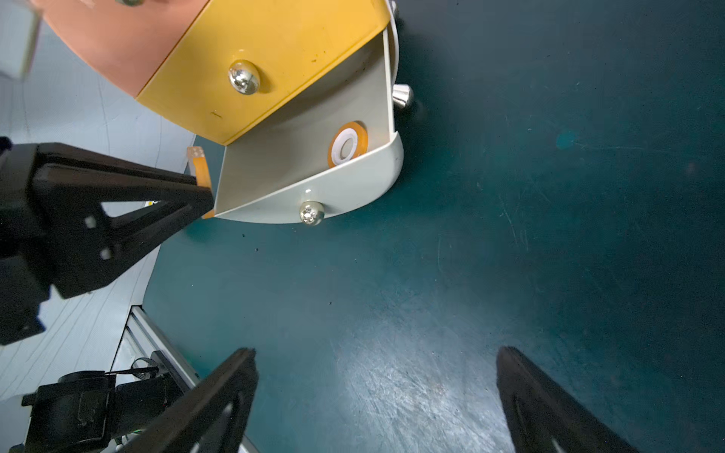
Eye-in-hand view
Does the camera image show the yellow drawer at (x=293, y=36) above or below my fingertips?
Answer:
above
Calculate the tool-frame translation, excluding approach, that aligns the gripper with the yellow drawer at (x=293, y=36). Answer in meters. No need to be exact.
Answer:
0.06 m left, then 0.12 m up
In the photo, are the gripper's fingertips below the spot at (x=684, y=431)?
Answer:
no
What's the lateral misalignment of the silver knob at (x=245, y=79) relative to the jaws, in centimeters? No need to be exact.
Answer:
10 cm left
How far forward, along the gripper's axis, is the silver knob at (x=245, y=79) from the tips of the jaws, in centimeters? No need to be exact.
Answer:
approximately 16 cm
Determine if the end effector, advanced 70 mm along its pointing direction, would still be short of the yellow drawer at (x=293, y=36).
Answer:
yes
